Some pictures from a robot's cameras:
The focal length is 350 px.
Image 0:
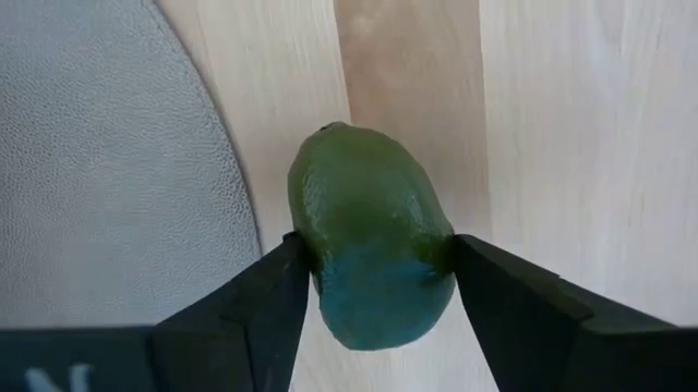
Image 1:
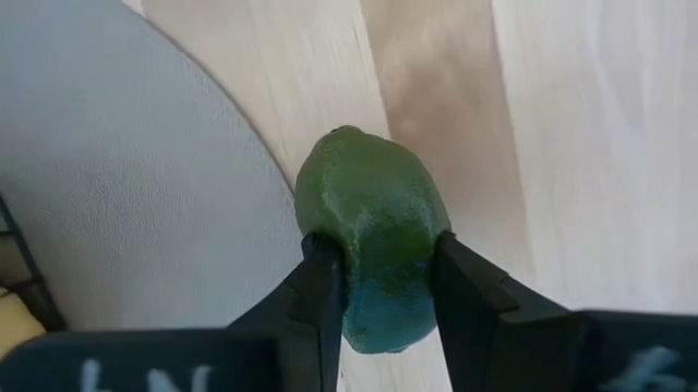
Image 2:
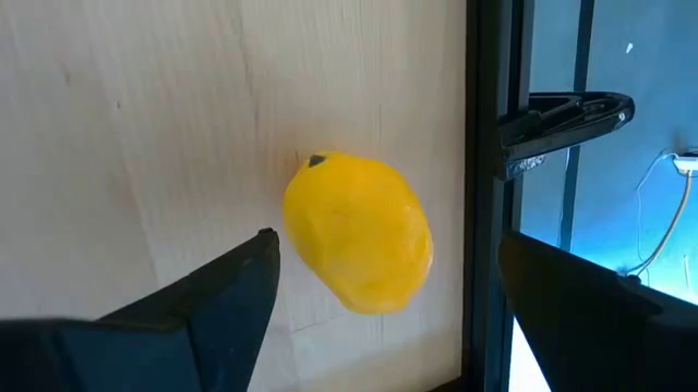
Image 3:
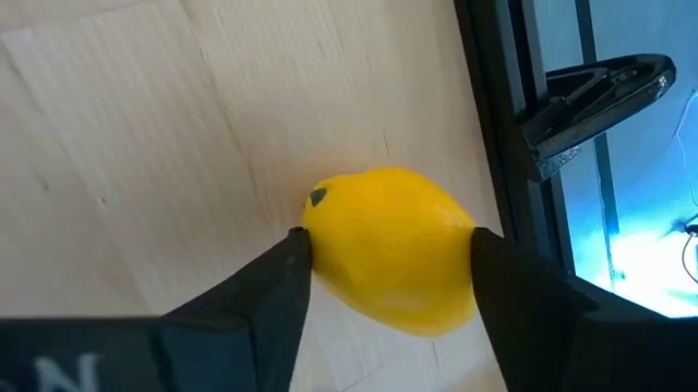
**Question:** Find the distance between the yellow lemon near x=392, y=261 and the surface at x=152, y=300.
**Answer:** ~7.8 cm.

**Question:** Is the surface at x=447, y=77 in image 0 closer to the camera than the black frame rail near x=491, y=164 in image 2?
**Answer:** Yes.

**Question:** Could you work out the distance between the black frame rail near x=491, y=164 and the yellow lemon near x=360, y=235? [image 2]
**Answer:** ~8.4 cm.

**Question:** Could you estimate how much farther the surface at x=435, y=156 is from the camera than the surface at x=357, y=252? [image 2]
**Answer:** ~5.4 cm.

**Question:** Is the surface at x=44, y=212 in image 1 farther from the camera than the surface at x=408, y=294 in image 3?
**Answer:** Yes.

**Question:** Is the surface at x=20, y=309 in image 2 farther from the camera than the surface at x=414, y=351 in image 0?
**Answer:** No.

